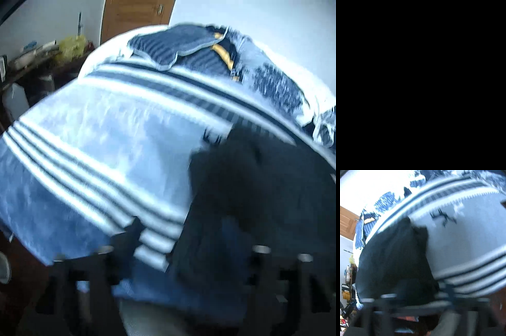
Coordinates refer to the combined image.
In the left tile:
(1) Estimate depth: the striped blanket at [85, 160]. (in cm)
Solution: 26.4
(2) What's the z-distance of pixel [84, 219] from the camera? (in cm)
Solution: 20.0
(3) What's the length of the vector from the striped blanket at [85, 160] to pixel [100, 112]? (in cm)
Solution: 15.7
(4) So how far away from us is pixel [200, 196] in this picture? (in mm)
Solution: 184
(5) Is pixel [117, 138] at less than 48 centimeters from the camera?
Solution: yes
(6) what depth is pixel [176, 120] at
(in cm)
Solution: 38.3
